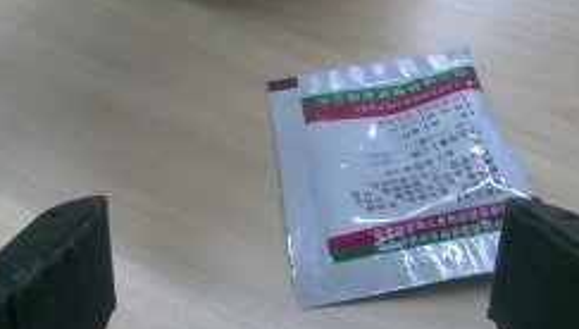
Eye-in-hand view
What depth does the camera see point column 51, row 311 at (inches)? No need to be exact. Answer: around 3 in
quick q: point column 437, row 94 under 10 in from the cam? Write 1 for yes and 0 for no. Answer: 1
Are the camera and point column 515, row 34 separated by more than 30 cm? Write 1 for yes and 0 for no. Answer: 0
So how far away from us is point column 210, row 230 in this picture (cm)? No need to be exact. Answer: around 15 cm
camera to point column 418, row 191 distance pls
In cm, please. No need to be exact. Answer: around 14 cm
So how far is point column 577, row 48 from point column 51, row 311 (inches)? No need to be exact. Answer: around 8 in
